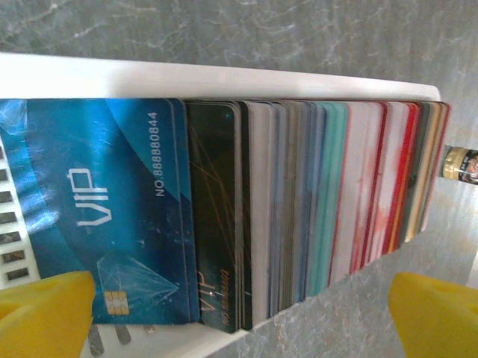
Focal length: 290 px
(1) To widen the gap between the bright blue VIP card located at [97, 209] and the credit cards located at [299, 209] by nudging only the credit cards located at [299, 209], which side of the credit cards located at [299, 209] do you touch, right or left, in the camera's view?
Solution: left
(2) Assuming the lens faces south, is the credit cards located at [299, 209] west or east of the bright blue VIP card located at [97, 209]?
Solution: west
